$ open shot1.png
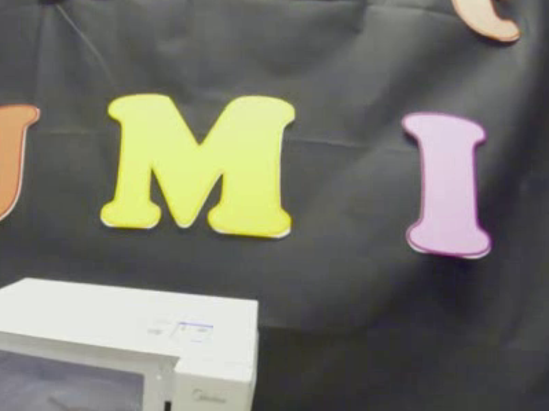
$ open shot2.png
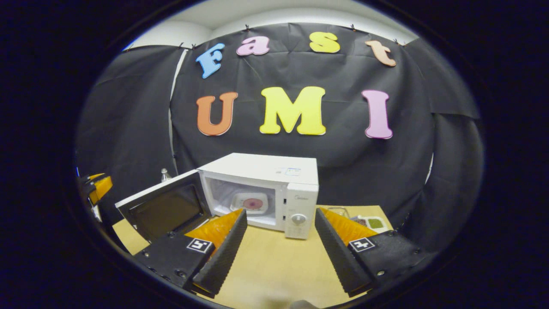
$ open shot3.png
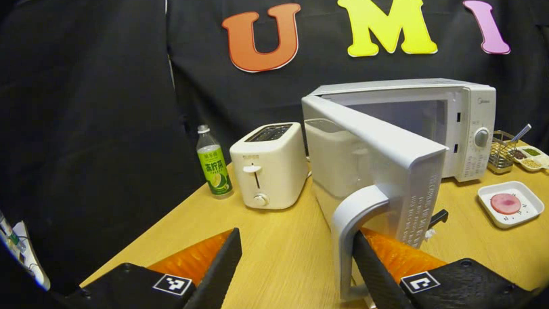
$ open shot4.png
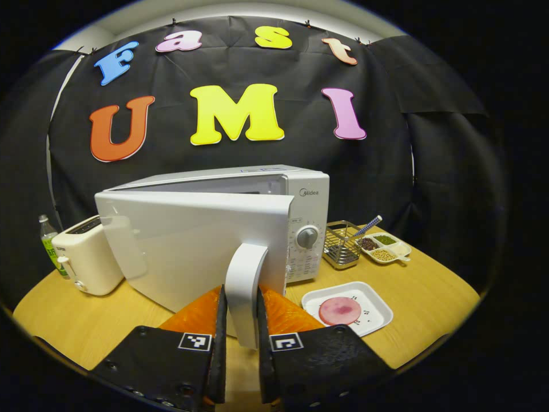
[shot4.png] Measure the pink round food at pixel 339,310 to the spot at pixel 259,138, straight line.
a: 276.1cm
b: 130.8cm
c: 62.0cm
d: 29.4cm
c
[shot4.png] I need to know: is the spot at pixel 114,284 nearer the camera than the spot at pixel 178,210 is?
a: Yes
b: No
b
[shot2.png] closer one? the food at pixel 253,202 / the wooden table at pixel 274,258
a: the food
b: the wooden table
b
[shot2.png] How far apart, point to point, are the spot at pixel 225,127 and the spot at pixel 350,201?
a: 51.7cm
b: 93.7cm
b
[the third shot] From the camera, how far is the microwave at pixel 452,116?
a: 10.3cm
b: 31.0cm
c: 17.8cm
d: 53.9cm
b
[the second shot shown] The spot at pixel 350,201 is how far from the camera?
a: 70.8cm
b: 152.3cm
a
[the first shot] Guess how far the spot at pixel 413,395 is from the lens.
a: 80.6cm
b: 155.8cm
a
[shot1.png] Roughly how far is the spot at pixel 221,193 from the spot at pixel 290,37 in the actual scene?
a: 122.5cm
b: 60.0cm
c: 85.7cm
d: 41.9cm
d
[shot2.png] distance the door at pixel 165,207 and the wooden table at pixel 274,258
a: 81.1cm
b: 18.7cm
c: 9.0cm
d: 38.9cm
d
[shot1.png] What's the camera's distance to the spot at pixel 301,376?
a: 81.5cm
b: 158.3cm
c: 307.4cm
a
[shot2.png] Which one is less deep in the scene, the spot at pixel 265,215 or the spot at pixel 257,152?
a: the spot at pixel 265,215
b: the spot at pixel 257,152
a
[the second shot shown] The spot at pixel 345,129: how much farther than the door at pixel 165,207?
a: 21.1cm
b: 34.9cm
b
